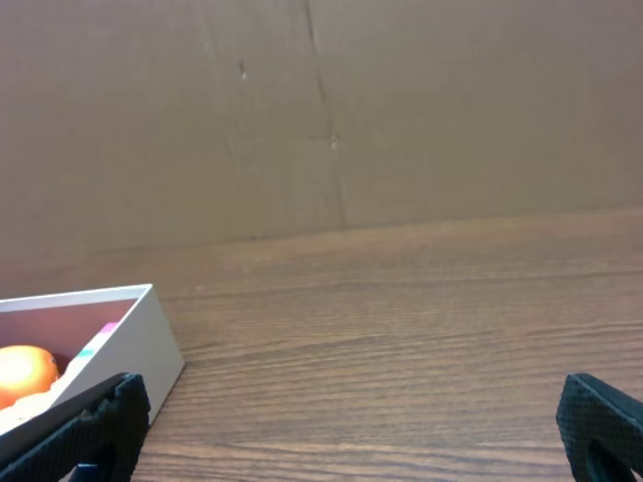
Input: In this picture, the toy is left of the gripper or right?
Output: left
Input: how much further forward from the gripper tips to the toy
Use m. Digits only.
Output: 0.202
